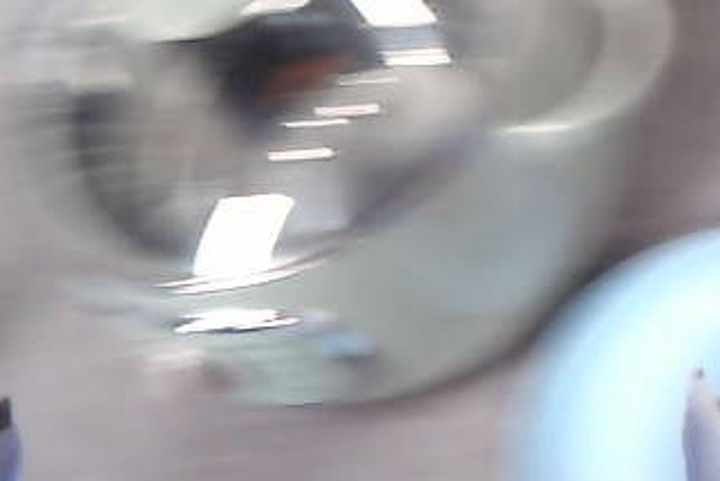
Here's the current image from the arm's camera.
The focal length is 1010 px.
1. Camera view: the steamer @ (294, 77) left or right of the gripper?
left
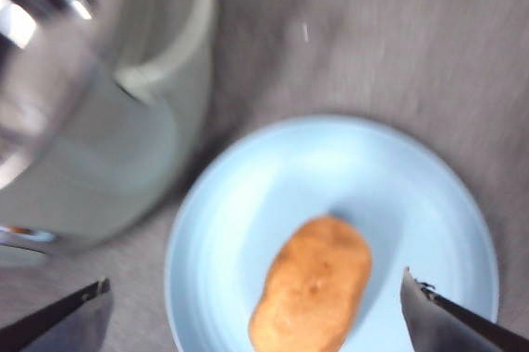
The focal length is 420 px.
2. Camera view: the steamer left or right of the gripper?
left
